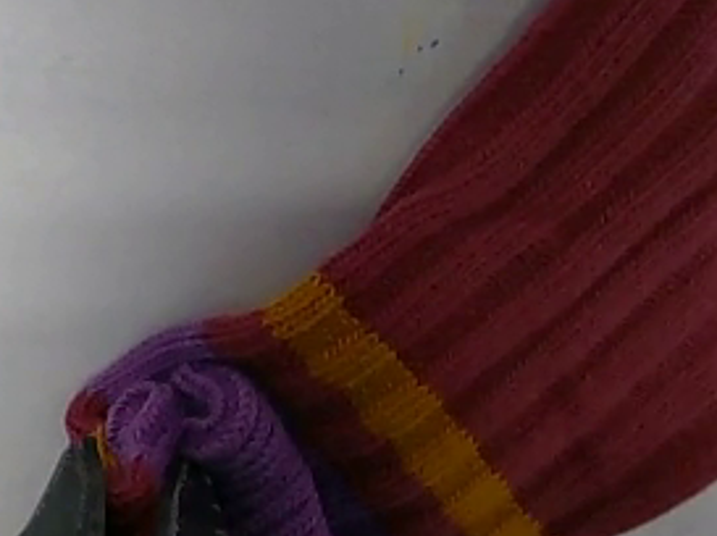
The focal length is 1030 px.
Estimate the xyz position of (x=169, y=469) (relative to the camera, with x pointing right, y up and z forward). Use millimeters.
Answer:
(-25, -27, 133)

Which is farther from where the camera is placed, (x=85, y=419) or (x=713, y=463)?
(x=713, y=463)

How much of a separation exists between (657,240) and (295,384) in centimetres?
5.8

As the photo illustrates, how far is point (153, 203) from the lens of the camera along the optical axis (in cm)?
14.5

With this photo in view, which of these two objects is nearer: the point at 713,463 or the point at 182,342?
the point at 182,342

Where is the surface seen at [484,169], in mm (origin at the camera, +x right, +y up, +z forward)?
(17, 14, 152)

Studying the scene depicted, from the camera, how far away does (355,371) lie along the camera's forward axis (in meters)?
0.15

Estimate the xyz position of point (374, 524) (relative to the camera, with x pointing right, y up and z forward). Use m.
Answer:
(0.002, -0.040, 0.161)

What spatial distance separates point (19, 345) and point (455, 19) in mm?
78

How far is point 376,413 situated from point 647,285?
4.5 centimetres

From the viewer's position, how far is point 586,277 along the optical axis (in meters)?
0.16

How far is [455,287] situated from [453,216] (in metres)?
0.01

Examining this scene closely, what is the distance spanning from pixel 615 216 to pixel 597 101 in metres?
0.02

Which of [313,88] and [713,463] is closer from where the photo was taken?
[313,88]

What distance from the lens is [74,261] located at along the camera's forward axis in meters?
0.14

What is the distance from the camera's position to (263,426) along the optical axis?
14.6 centimetres

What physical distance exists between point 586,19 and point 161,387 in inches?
3.06

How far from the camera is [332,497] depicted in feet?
0.52

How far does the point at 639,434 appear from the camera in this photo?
0.17m

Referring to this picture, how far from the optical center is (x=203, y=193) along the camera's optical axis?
147 mm

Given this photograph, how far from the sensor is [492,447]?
0.16 m
